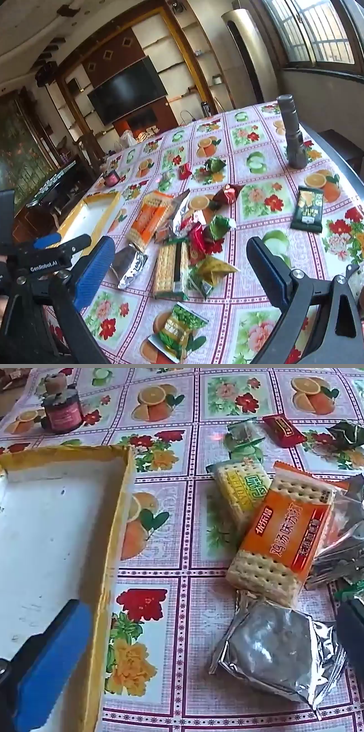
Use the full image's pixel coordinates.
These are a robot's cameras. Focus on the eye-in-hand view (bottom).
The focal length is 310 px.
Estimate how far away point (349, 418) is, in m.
0.411
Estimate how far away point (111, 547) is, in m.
0.227
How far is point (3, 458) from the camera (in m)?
0.311
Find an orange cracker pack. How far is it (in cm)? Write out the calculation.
Position in the image: (281, 534)
Endpoints: (251, 522), (316, 552)
Size in pixels = sqrt((316 - 251)^2 + (552 - 522)^2) = 72 px
Actual size: about 5.6 cm
Distance from the camera = focal length * actual size / size in pixels = 310 * 5.6 / 72 = 24.1 cm
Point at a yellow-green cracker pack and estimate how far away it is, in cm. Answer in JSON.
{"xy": [241, 488], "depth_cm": 29.1}
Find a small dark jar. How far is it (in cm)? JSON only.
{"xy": [60, 408], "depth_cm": 39.3}
